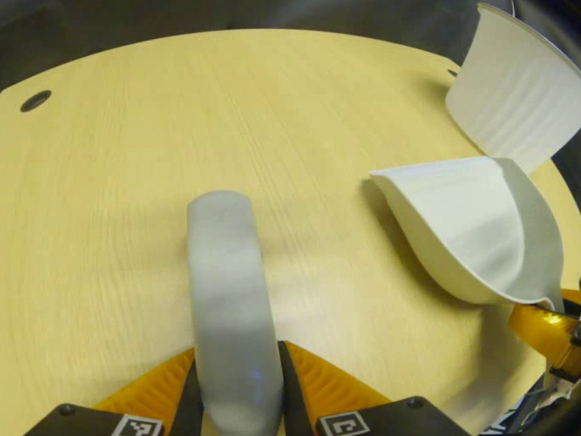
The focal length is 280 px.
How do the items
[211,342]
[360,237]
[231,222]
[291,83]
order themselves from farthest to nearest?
1. [291,83]
2. [360,237]
3. [231,222]
4. [211,342]

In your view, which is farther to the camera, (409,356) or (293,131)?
(293,131)

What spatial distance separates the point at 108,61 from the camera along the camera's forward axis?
254 millimetres

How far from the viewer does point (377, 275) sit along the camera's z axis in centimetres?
18.2

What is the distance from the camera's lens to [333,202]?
0.201 m

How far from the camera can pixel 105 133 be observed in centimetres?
19.4

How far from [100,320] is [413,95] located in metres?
0.440

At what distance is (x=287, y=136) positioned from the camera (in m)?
0.225

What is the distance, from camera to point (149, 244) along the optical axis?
0.158 meters

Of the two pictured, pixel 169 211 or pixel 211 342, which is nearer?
pixel 211 342

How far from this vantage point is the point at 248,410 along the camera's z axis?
0.270 ft

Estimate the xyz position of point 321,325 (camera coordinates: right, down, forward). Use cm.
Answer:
(2.2, 7.4, 15.5)

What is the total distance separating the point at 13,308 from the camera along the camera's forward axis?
0.108 m

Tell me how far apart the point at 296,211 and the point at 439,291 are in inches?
5.46

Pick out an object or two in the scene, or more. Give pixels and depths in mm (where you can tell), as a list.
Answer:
- bin [518,100]
- wooden desktop [103,198]: 166 mm
- small broom [231,316]: 107 mm
- dustpan [472,227]

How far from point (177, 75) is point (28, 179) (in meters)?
0.205

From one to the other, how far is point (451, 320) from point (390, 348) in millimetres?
65

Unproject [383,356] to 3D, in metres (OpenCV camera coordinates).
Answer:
(0.068, 0.103, 0.154)
